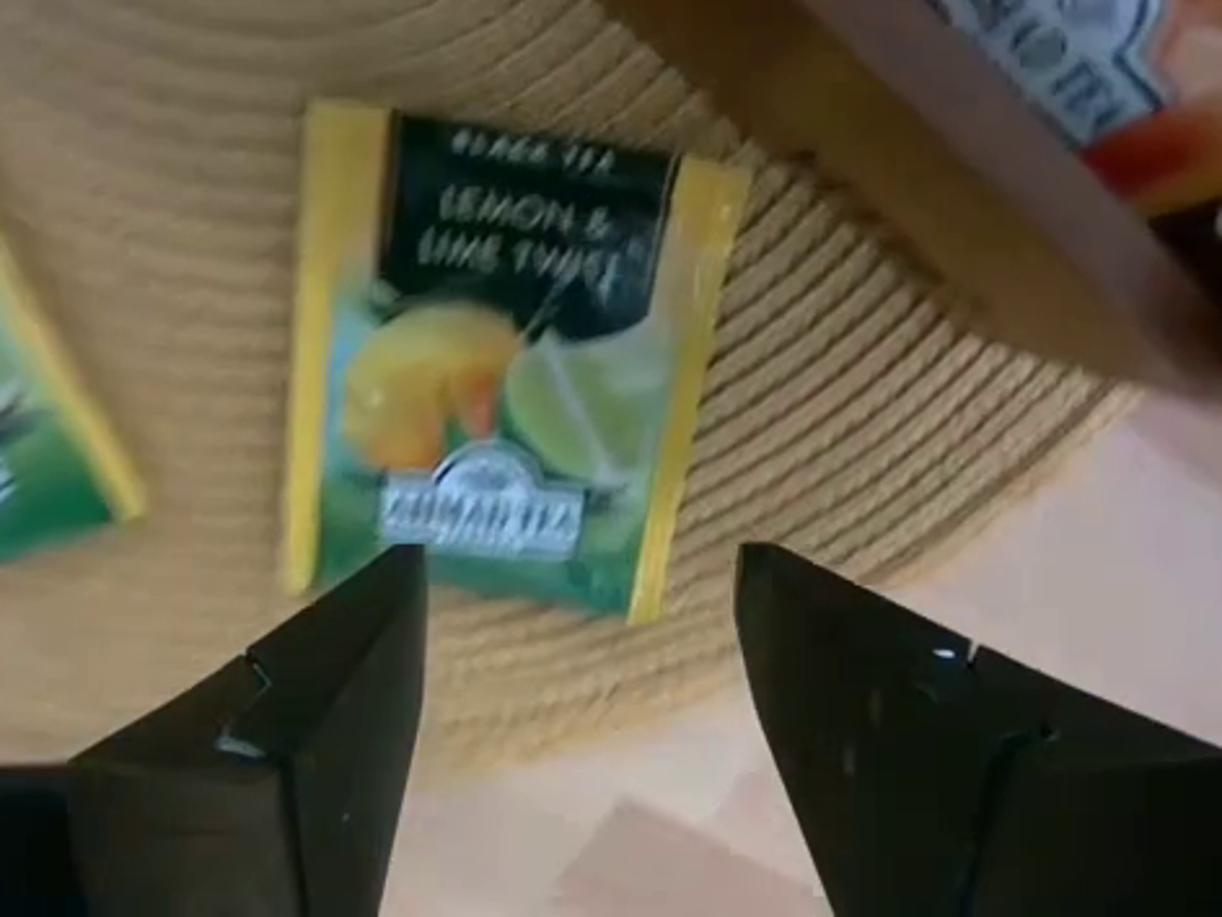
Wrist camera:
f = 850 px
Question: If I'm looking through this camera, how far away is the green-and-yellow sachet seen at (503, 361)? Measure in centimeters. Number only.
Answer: 13.3

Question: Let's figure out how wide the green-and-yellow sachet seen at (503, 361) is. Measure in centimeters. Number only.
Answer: 6.5

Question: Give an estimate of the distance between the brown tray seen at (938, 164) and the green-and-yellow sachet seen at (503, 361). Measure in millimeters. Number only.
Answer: 65

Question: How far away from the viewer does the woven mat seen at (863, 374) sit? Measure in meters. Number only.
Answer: 0.141

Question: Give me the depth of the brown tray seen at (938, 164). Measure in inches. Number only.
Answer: 3.9

